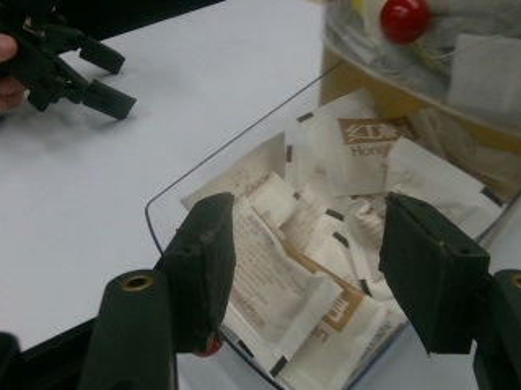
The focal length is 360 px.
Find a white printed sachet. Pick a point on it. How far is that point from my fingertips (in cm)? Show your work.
Where the fingertips would meet: pixel (304, 215), depth ~ 11.2 cm
White printed sachet: pixel (424, 177), depth ~ 14.4 cm
Ahead = object depth - fingertip depth = 14.4 - 11.2 = 3.2 cm
Right of the fingertips ~ 5.2 cm
Down from the fingertips ~ -1.3 cm
Straight-line distance = sqrt(ahead**2 + right**2 + down**2) = sqrt(3.2**2 + 5.2**2 + (-1.3)**2) = 6.2 cm
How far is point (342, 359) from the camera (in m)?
0.140
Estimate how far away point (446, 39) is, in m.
0.125
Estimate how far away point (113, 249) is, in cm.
22.5
